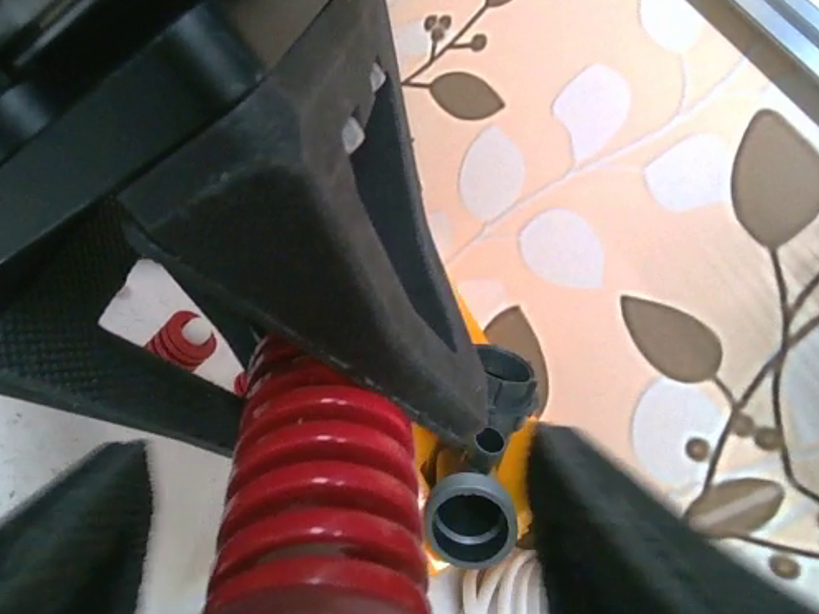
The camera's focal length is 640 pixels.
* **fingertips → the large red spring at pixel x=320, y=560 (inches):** 0.8
